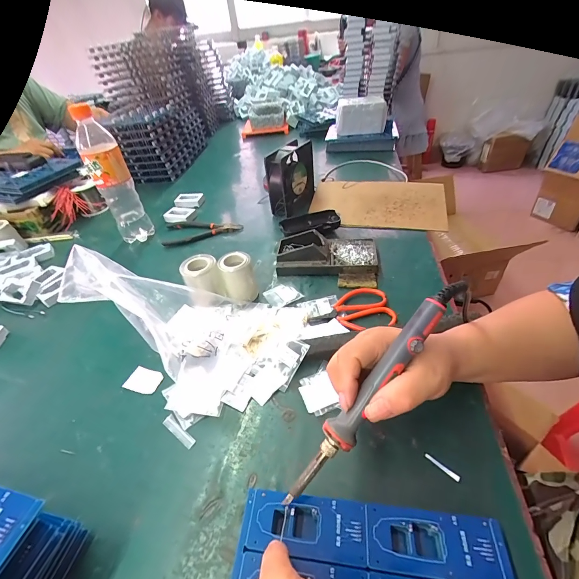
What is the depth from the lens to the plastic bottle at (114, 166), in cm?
56.3
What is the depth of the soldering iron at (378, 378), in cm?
25.1
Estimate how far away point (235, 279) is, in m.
0.44
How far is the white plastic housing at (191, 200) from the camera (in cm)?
73.5
